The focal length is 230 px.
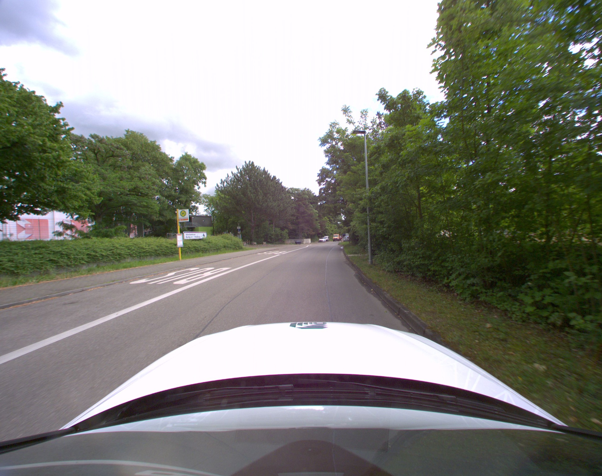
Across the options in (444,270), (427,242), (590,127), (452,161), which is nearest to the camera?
(590,127)

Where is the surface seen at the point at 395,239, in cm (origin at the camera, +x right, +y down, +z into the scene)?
(328, 11, 817)

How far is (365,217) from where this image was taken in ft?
34.9

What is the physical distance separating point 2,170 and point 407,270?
1477 cm

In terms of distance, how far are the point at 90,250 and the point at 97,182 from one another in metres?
4.16

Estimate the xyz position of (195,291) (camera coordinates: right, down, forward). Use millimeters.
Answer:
(-3115, 1522, 6394)

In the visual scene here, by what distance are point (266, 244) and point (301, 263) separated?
3014 cm

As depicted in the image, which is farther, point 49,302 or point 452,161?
point 49,302

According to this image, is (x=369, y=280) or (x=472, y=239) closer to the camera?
(x=472, y=239)

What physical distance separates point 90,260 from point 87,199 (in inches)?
121

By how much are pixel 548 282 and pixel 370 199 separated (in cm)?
416

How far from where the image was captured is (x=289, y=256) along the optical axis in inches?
687

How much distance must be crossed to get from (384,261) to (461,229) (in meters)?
4.19

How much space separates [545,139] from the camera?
247 cm

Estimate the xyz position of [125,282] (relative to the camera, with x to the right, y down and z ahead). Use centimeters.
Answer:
(-631, 158, 792)

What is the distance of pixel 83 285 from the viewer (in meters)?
7.01

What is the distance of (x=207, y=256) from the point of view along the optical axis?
1830cm

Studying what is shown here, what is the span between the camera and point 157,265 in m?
12.0

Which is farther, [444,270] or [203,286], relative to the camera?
[203,286]

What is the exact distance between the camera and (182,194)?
39.5 metres

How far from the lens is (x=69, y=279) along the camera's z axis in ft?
27.1

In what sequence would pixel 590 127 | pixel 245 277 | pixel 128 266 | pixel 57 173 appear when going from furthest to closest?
pixel 128 266
pixel 57 173
pixel 245 277
pixel 590 127

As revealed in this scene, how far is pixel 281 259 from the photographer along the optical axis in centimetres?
1561
